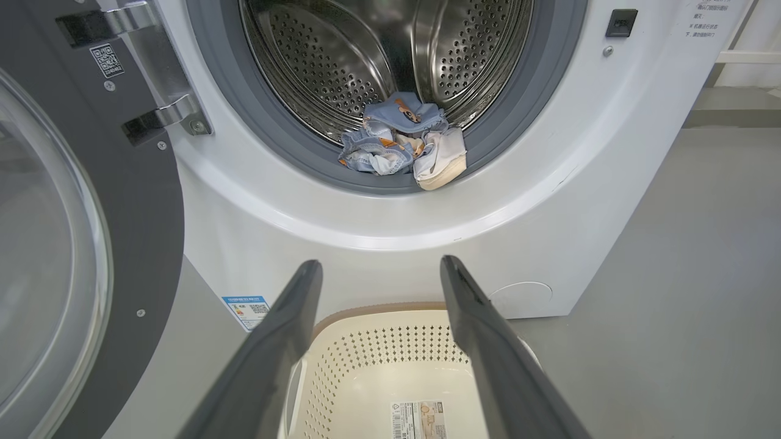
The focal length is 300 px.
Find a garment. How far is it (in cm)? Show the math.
Pixel: (440, 163)
Edges: (414, 164), (465, 154)
Apparent size = sqrt((465 - 414)**2 + (164 - 154)**2) = 52 px
True size ~ 5.2 cm
Depth = focal length * true size / apparent size = 300 * 5.2 / 52 = 30.0 cm
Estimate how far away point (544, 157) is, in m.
0.308
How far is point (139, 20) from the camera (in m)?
0.209
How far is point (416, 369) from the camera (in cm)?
45.4
